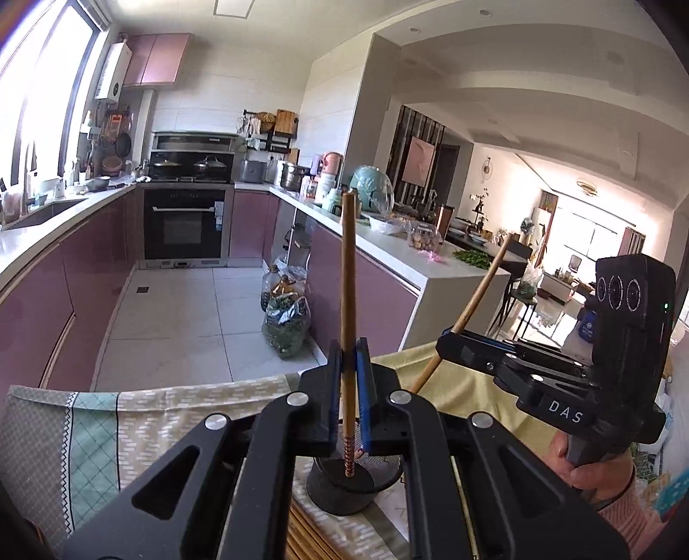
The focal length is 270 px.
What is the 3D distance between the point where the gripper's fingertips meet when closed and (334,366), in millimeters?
32

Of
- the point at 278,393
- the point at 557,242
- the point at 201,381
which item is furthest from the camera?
the point at 557,242

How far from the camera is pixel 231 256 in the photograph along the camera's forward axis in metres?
2.291

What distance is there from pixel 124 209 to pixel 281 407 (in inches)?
88.99

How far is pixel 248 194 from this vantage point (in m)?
2.110

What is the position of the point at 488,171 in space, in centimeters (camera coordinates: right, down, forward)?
(268.8, -203.5, 422.6)

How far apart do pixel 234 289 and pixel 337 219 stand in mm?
1164

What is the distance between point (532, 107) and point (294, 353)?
3237 mm

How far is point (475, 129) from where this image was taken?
139.00 inches

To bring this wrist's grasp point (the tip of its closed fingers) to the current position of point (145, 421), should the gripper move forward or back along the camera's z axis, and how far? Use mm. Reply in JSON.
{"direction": "forward", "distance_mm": 115}

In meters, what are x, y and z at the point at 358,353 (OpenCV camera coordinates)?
(0.005, 0.032, 0.111)

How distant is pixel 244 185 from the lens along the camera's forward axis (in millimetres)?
2058

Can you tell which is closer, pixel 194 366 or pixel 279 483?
pixel 279 483

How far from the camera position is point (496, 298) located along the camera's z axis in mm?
1055

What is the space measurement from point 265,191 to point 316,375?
231.6 centimetres

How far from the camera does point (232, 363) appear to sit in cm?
130.5

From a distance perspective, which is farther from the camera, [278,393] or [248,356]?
[248,356]

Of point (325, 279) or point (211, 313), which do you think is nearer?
point (325, 279)

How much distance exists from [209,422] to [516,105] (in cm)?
338.6

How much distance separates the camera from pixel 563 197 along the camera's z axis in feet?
15.366

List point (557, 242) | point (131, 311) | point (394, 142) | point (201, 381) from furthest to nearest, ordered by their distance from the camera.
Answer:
point (557, 242) → point (394, 142) → point (131, 311) → point (201, 381)

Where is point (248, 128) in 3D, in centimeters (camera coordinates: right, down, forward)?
(-98.7, -151.7, 222.9)

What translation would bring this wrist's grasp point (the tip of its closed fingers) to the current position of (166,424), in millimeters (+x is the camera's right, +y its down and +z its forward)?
(-244, 162, 126)

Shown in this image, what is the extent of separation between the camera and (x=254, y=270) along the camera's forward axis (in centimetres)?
237.4

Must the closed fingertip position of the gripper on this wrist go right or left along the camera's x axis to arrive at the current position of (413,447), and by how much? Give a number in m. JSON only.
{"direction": "right", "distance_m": 0.018}

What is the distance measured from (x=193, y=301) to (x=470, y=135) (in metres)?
4.593

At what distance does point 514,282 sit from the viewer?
7.052 ft
